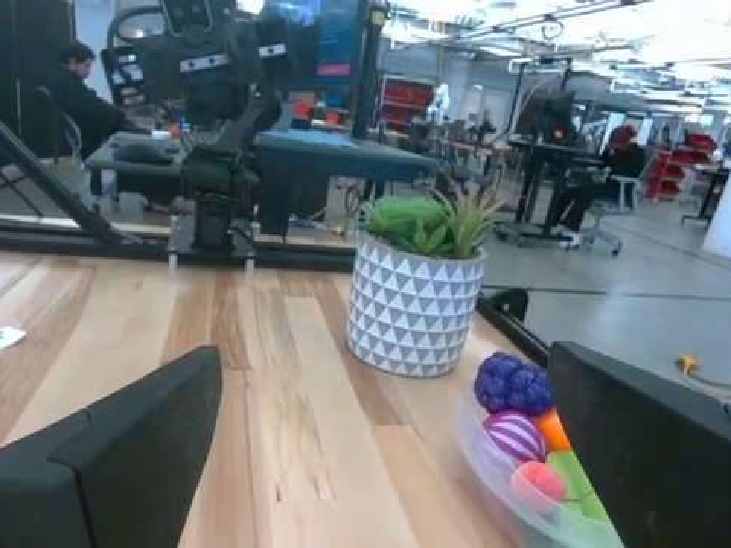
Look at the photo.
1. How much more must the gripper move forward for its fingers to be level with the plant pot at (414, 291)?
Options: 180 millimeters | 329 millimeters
329 millimeters
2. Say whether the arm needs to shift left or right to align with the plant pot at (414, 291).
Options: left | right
right
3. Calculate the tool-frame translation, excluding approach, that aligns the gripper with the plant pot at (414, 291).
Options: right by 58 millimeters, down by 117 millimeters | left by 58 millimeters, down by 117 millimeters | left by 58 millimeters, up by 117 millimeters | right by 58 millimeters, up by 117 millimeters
right by 58 millimeters, down by 117 millimeters
